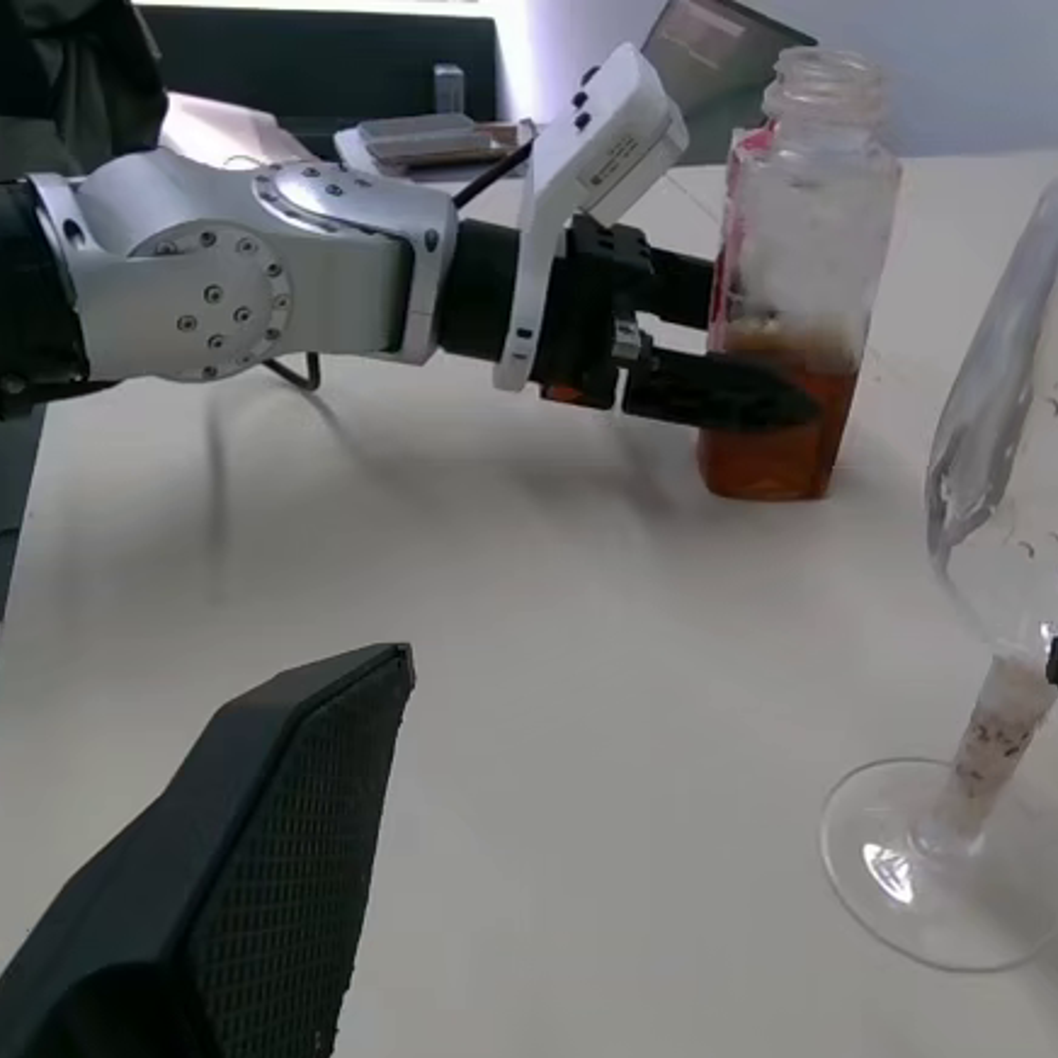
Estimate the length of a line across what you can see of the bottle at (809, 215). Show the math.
True span ≈ 15.9 cm
Edge pixels: (775, 501), (829, 53)
Span in pixels = √((829 − 775)² + (501 − 53)²) = 451 px
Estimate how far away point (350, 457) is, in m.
0.391
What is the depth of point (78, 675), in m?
0.296
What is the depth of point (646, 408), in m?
0.347
